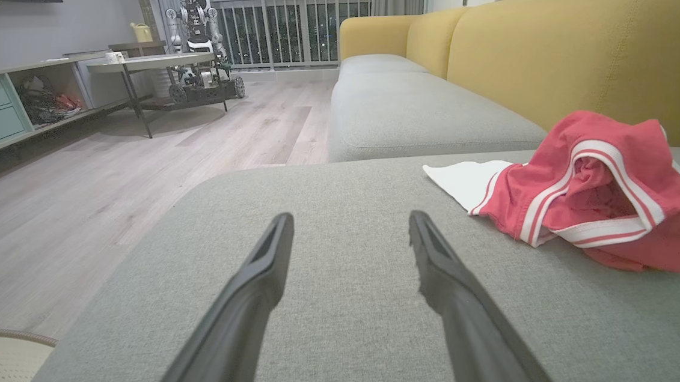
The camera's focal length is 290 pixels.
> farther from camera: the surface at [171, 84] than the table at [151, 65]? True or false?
true
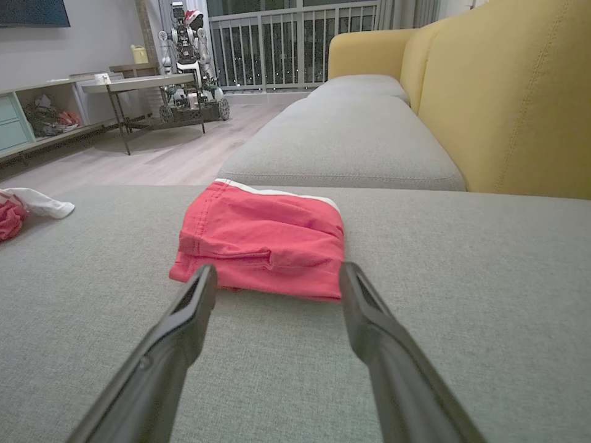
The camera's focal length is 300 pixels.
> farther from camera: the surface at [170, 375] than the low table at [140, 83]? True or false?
false
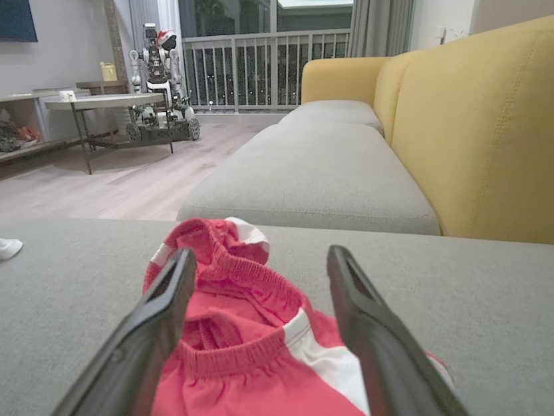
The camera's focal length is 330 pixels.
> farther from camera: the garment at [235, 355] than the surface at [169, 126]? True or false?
false
